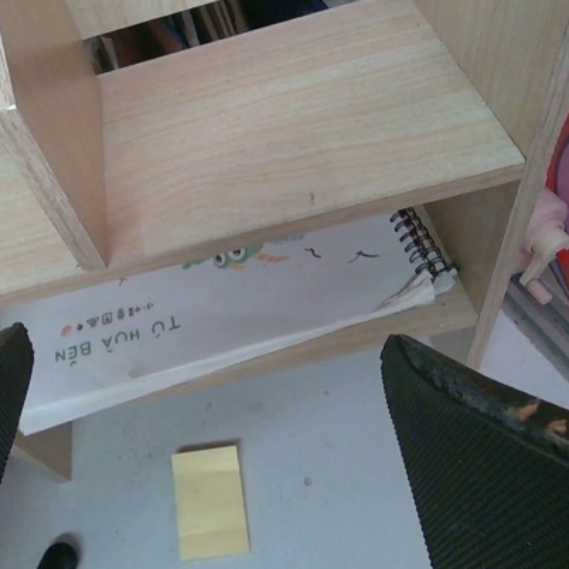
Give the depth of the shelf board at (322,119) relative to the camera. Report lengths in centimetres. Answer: 26.9 centimetres
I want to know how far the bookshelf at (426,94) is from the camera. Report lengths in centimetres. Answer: 26.3 centimetres
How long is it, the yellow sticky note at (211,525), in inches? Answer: 3.0 inches
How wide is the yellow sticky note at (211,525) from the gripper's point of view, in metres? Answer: 0.050 metres
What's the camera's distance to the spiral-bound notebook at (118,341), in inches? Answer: 14.0 inches
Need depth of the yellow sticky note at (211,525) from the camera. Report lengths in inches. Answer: 16.2 inches
